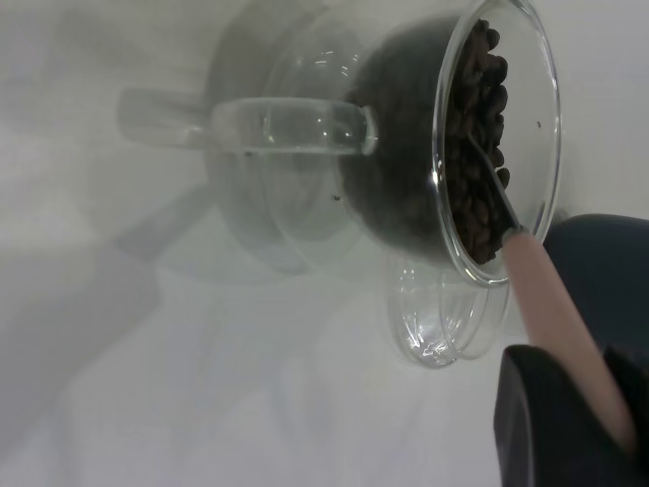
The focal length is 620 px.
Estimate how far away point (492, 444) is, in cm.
40.8
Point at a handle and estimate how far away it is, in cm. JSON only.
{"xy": [224, 132], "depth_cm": 21.6}
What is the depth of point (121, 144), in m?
0.189
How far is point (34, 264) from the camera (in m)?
0.172
